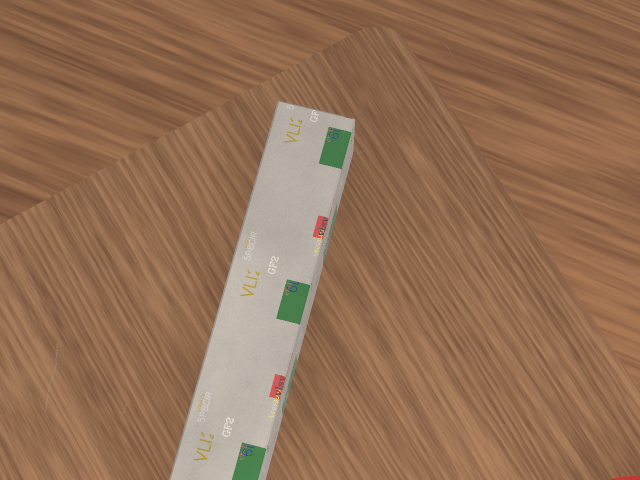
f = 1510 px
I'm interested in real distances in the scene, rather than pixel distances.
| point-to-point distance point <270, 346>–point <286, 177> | 3 inches |
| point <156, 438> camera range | 29 inches |
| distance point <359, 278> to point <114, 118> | 6 inches |
